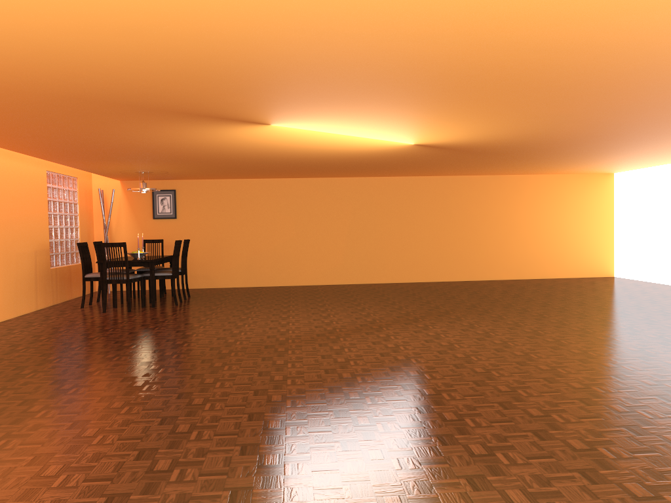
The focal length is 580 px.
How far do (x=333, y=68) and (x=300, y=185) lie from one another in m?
6.35

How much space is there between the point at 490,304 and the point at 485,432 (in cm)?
426

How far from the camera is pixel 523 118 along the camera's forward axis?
4401 millimetres

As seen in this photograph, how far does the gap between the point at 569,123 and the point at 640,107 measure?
2.17 feet

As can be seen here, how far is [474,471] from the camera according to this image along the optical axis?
215 centimetres

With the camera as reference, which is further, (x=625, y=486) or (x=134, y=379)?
(x=134, y=379)

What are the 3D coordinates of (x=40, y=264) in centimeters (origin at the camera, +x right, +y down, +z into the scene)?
(-360, 16, 709)

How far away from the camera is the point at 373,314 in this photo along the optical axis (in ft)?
19.9

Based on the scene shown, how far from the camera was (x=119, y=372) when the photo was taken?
3.78m

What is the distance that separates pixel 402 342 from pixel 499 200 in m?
5.56

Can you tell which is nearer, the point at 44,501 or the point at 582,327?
the point at 44,501

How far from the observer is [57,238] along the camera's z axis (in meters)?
7.67

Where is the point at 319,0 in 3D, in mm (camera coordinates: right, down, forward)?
(-56, -882, 2044)

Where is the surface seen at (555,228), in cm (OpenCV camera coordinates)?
(362, -37, 957)

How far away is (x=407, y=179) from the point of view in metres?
9.36

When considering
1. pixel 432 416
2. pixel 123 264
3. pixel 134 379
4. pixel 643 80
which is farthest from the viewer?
pixel 123 264

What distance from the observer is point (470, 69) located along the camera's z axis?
2.99 metres

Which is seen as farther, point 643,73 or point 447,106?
point 447,106

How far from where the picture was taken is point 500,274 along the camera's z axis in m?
9.53

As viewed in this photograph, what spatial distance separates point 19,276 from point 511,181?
7210 mm

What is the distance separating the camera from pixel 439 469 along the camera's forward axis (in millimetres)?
2178

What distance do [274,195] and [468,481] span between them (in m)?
7.48

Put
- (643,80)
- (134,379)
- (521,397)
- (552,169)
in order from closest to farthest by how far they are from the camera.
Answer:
(521,397)
(643,80)
(134,379)
(552,169)
